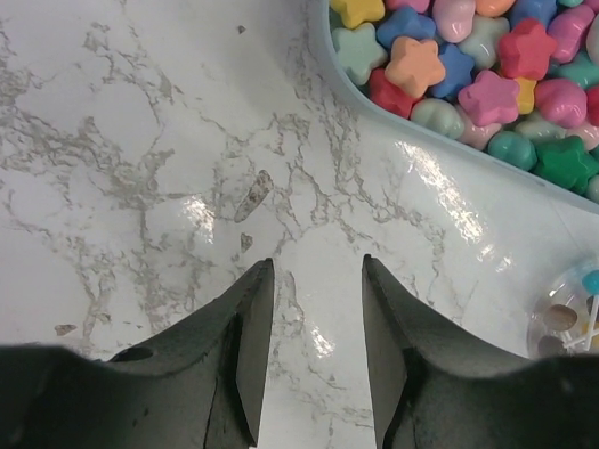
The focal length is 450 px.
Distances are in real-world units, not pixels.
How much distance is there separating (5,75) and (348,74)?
0.453 ft

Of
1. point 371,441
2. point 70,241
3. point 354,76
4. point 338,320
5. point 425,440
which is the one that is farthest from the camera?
point 371,441

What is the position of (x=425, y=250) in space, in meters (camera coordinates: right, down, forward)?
(0.062, 0.013, 0.219)

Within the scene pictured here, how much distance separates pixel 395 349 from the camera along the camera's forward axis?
0.257 ft

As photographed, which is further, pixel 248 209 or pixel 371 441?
pixel 371 441

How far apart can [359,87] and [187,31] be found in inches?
2.95

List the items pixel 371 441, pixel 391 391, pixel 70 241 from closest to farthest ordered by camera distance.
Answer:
pixel 391 391 → pixel 70 241 → pixel 371 441

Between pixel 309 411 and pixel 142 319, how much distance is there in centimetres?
9.8

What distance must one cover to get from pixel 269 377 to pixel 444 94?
158mm

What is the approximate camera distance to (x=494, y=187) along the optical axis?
0.703 feet

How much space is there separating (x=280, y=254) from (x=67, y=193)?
0.315ft

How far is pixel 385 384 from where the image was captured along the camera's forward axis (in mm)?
92

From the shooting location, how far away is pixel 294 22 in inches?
7.38

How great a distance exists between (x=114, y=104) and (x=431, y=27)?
134 mm

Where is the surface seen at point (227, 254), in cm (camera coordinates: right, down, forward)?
(-3.3, 1.4, 21.0)

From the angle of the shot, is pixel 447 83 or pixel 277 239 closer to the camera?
pixel 447 83

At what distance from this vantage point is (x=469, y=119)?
18.1 cm

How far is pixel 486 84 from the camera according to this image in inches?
6.85

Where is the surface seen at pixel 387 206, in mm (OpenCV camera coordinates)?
(42, -8, 211)

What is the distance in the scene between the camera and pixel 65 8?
179 mm

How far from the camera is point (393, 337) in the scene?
0.083 m

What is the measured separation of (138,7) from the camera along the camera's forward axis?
0.181 meters
